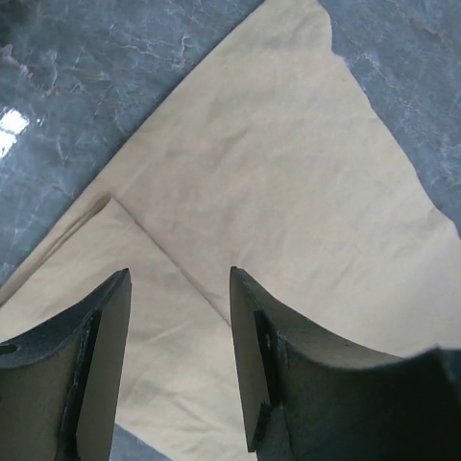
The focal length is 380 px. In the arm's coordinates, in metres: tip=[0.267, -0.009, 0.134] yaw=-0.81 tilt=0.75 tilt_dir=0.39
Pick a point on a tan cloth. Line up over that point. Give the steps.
Tan cloth: pixel (266, 168)
Spot straight below the gripper: (126, 228)
Offset right in the picture ≈ 0.109 m
Offset up in the picture ≈ 0.039 m
Picture right, in the arm's axes = (cos(yaw), sin(yaw)) = (cos(-0.81), sin(-0.81)) = (0.689, -0.724)
Picture up, in the arm's axes = (-sin(yaw), cos(yaw)) = (0.724, 0.689)
Move = offset right × picture right + offset up × picture up = 0.109 × (0.689, -0.724) + 0.039 × (0.724, 0.689) = (0.103, -0.052) m
New position = tip + move = (0.267, -0.009) + (0.103, -0.052) = (0.370, -0.061) m
Length of the move = √(0.103² + (-0.052)²) = 0.115 m
Lined up to begin with (within 0.02 m)? 0.115 ≥ 0.02, so no
